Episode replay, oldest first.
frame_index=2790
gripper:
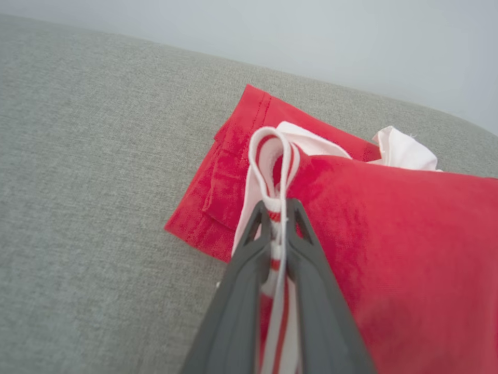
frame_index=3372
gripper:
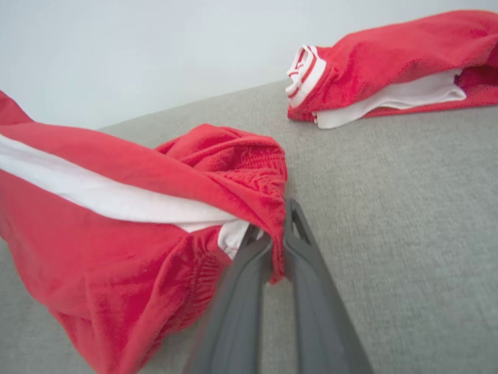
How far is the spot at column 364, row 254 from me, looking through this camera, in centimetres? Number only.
14
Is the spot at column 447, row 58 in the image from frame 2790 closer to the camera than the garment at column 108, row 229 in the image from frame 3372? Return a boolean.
False
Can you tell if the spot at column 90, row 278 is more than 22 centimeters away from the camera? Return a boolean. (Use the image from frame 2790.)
False
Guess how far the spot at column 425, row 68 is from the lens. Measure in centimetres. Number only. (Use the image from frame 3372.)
17
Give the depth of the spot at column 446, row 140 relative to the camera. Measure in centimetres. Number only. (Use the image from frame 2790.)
22
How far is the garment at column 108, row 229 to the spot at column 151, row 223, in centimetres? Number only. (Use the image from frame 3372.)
2
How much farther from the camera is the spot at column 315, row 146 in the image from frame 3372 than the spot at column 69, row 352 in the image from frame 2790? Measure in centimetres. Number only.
11
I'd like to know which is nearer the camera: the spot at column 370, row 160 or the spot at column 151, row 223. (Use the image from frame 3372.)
spot at column 151, row 223
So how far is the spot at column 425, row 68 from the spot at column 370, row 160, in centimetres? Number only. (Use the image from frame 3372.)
8
